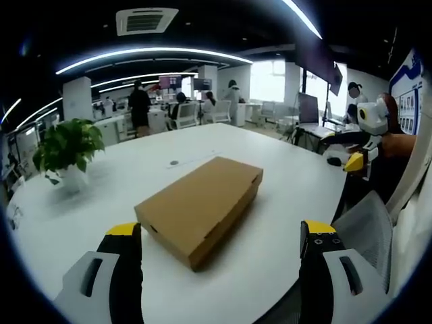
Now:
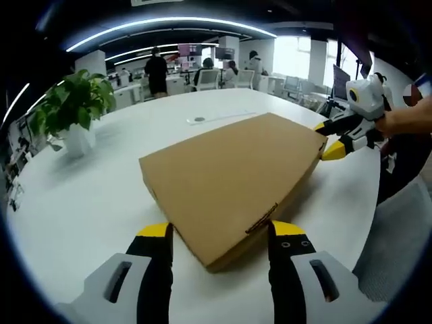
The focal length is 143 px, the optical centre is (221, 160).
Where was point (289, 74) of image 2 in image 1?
[265, 99]
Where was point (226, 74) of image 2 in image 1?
[204, 105]
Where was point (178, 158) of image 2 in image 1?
[154, 205]
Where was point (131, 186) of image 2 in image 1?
[125, 220]
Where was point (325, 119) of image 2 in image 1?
[288, 147]
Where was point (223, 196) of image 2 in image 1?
[177, 227]
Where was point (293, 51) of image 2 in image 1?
[269, 76]
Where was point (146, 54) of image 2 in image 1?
[129, 83]
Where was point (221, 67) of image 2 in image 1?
[200, 98]
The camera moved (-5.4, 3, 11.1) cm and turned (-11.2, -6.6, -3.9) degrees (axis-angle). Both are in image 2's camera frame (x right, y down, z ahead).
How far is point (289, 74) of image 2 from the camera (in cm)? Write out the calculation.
Same point in image 1: (265, 99)
Lens distortion: too large to triangulate
Depth by eye ≈ 407.1 cm
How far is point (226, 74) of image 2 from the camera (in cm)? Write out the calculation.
Same point in image 1: (204, 105)
Lens distortion: too large to triangulate
Depth by eye ≈ 301.3 cm
